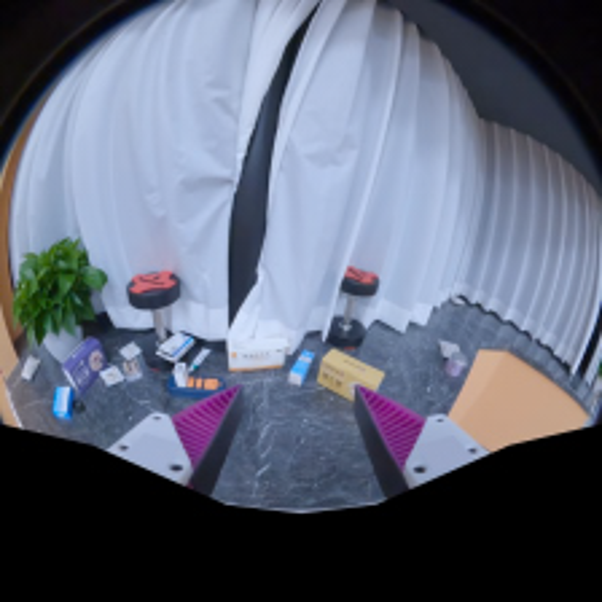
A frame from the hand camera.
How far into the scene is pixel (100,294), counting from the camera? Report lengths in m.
approximately 0.553m
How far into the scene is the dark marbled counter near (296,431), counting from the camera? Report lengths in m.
approximately 0.512m
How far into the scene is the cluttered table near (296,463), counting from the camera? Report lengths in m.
approximately 0.427m
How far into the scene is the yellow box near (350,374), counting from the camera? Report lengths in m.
approximately 0.596m
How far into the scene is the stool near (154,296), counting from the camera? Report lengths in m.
approximately 0.503m
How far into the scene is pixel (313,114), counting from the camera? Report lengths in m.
approximately 0.421m
